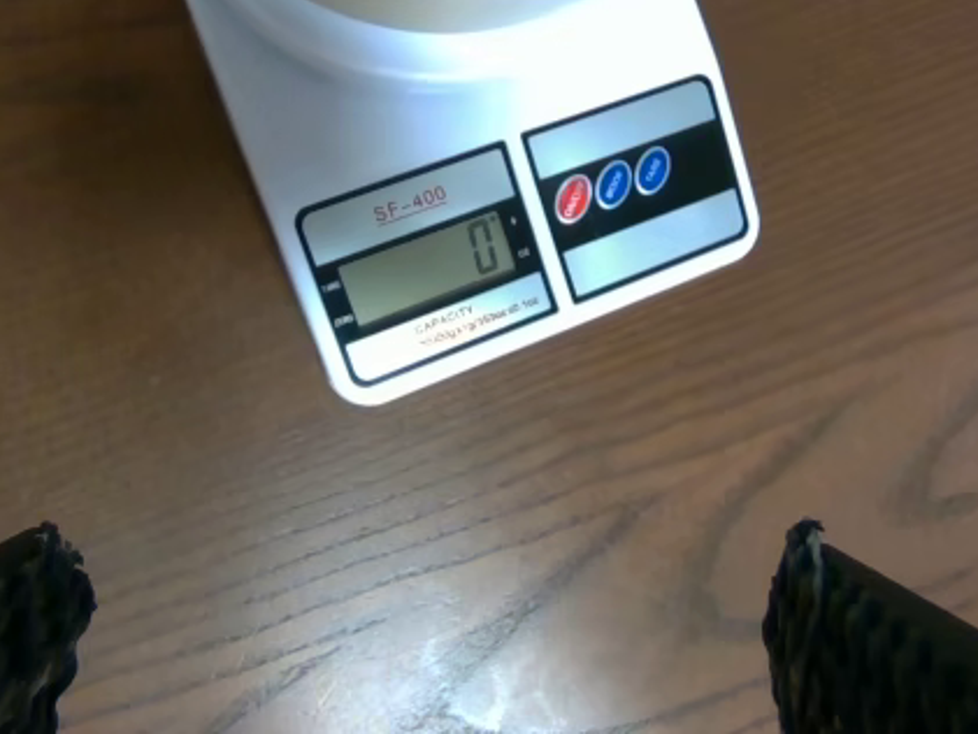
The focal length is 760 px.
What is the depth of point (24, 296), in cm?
21.9
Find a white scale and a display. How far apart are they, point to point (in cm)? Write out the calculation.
White scale: at (502, 168), depth ~ 22.8 cm
Display: at (444, 261), depth ~ 22.6 cm
Difference across the image ~ 3.3 cm
Depth difference = 22.8 - 22.6 = 0.2 cm
Total distance = sqrt(difference across the image**2 + depth difference**2) = sqrt(3.3**2 + 0.2**2) = 3.3 cm
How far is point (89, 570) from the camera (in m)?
0.220
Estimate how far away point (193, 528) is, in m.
0.227
